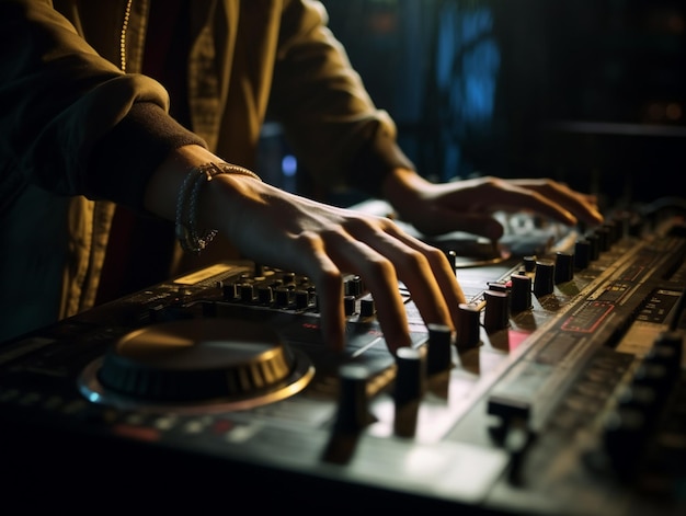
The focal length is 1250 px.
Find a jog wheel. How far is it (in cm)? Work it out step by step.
Position in the image: (196, 367)
Opposite edges: (82, 374), (310, 363)
Span in pixels = sqrt((310 - 82)^2 + (374 - 363)^2) = 228 px
Physical span: about 14.6 cm
Depth = focal length * physical span / span in pixels = 1250 * 14.6 / 228 = 80.0 cm
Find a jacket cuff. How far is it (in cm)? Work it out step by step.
Position in the image: (135, 153)
Opposite edges: (93, 197), (169, 116)
Span in pixels = sqrt((169 - 93)^2 + (197 - 116)^2) = 111 px
Physical span: about 8.6 cm
Depth = focal length * physical span / span in pixels = 1250 * 8.6 / 111 = 96.8 cm
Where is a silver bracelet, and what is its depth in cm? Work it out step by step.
Position in the image: (191, 202)
Opposite edges: (181, 248), (217, 162)
Span in pixels = sqrt((217 - 181)^2 + (248 - 162)^2) = 93 px
Physical span: about 7.1 cm
Depth = focal length * physical span / span in pixels = 1250 * 7.1 / 93 = 95.4 cm
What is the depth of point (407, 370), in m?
0.779
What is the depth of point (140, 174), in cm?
95.3
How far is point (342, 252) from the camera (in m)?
0.894
